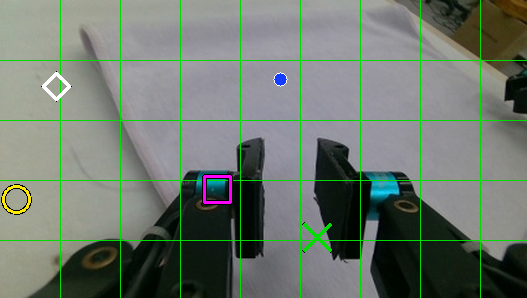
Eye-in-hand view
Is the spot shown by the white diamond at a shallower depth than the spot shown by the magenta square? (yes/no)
no

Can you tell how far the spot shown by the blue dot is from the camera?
19.5 centimeters

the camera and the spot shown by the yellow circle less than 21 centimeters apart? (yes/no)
yes

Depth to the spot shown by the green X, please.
14.1 centimeters

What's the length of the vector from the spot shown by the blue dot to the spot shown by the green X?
11.1 centimeters

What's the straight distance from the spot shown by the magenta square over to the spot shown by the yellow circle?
9.8 centimeters

